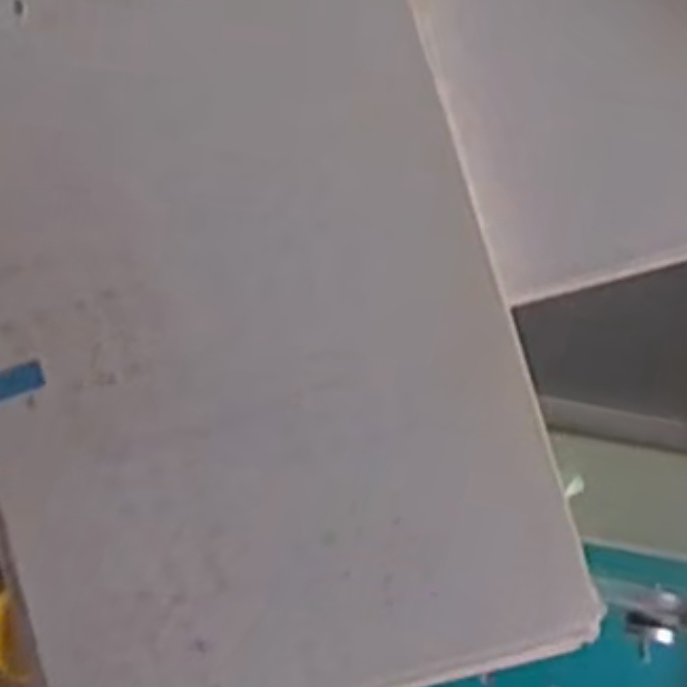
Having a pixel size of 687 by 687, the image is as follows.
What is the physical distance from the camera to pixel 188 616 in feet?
1.55

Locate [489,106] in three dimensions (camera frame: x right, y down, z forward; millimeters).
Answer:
(53, -86, 444)

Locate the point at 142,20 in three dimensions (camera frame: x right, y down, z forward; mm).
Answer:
(-75, -121, 467)

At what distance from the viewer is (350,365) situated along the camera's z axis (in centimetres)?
45.6

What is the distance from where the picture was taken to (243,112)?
462mm

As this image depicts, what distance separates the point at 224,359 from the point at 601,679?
23.74 inches

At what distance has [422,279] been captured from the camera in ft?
1.47

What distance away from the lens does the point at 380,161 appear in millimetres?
451

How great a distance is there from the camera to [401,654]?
451 mm

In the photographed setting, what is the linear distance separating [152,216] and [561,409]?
0.551ft

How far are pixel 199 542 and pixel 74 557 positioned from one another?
4.7 cm

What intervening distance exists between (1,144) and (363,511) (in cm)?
19.4

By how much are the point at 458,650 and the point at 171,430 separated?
0.13 metres

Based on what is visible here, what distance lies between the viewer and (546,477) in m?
0.44

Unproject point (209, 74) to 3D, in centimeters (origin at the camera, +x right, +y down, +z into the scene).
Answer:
(-4.9, -10.0, 46.5)

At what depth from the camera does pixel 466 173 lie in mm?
445

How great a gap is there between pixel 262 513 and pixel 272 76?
16.0 cm

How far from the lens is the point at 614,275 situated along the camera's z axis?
17.59 inches
